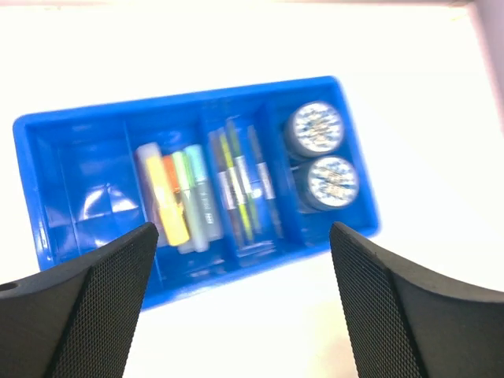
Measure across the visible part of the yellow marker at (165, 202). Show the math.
Real size: about 12.0 cm
Edges: (145, 144), (180, 243)
Apparent size = sqrt((180 - 145)^2 + (243 - 144)^2) = 105 px
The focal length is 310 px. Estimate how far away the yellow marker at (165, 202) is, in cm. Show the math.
Depth = focal length * real size / apparent size = 310 * 12.0 / 105 = 35.4 cm
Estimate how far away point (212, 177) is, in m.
0.377
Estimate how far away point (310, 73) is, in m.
0.472
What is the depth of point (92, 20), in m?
0.389
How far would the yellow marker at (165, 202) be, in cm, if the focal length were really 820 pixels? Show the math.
Depth = focal length * real size / apparent size = 820 * 12.0 / 105 = 93.7 cm
